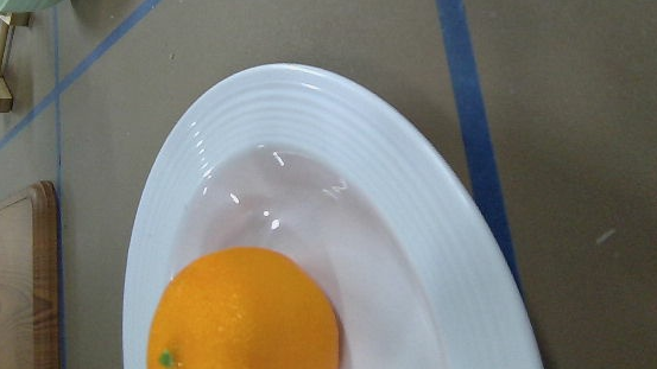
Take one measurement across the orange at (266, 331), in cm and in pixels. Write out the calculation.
Actual size ≈ 6.9 cm
Edge pixels: (151, 331), (338, 331)
Size in the image = 338 − 151 = 187 px
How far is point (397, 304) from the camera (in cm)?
18.0
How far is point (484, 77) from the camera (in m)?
0.175
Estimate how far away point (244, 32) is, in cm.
27.7
